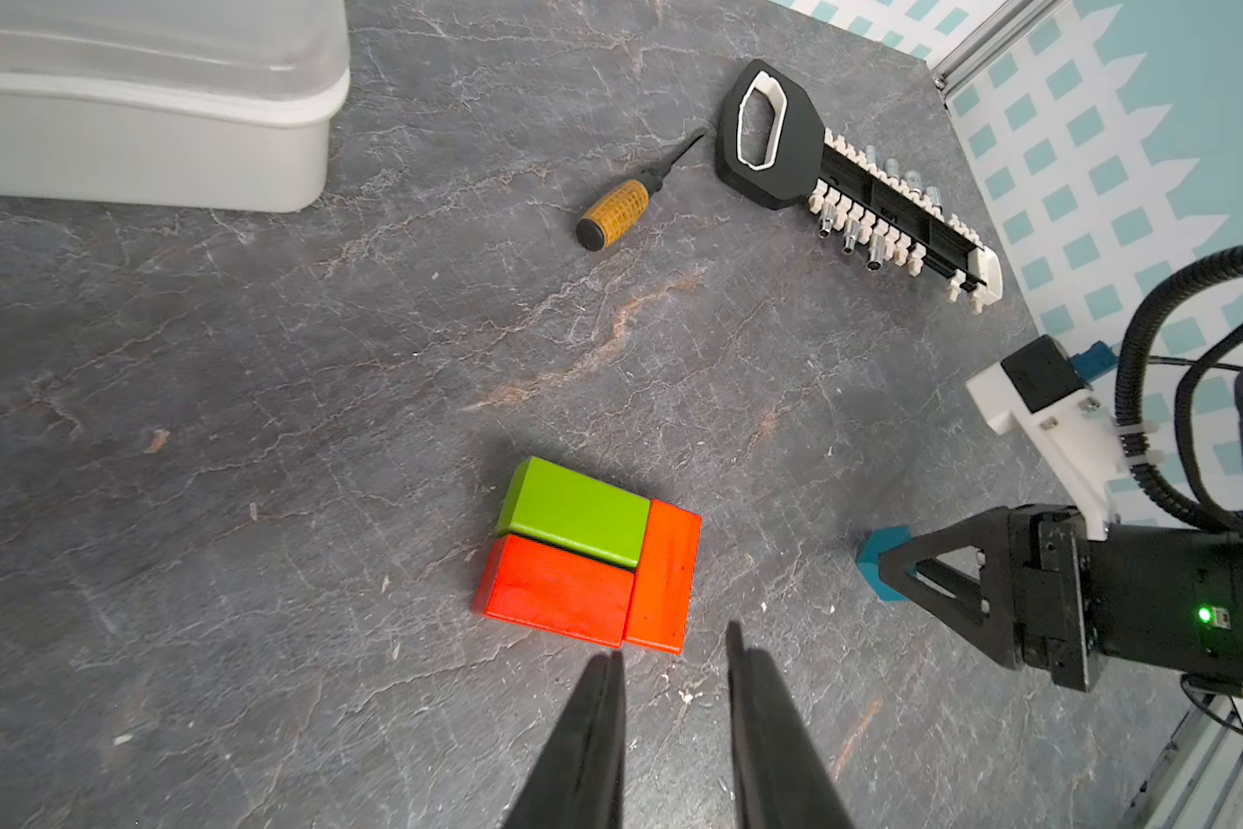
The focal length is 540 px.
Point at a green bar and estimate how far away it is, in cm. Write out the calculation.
Pixel: (569, 511)
Edge pixels: (507, 494), (645, 528)
Span in the image = sqrt((645 - 507)**2 + (528 - 494)**2) = 142 px
True span ~ 6.3 cm
Distance from the camera = focal length * true span / span in the image = 540 * 6.3 / 142 = 24.0 cm
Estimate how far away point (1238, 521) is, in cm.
21.4
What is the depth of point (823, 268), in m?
0.425
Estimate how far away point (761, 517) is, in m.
0.319
